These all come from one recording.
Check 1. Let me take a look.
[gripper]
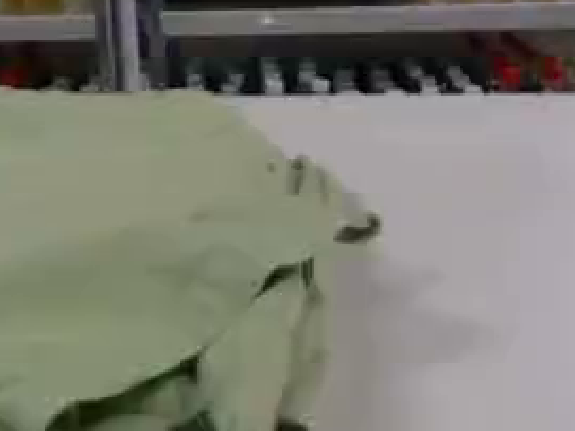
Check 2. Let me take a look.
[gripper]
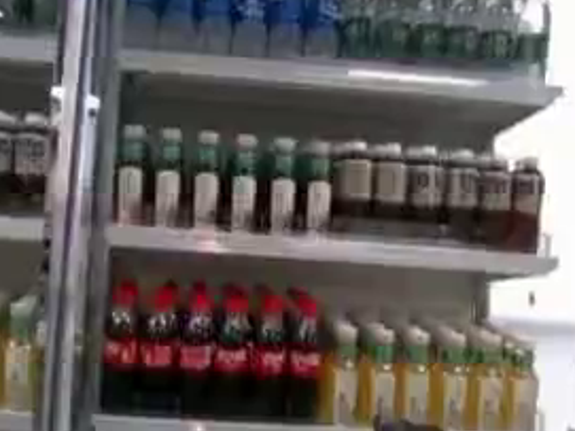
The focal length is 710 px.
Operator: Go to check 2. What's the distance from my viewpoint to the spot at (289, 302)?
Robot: 1.457 m
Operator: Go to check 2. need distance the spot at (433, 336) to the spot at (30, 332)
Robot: 0.793 m
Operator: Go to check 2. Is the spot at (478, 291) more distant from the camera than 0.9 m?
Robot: yes
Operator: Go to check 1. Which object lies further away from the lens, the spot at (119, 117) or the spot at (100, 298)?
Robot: the spot at (119, 117)
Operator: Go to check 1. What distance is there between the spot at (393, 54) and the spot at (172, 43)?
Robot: 0.453 m
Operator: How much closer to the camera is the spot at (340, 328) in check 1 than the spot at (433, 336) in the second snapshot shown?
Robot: 1.148 m
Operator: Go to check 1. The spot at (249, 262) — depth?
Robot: 0.293 m
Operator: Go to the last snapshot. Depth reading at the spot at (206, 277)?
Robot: 1.615 m
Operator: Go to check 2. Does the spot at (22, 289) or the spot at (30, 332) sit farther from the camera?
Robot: the spot at (22, 289)
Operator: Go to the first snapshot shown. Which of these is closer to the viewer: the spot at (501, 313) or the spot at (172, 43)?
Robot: the spot at (501, 313)
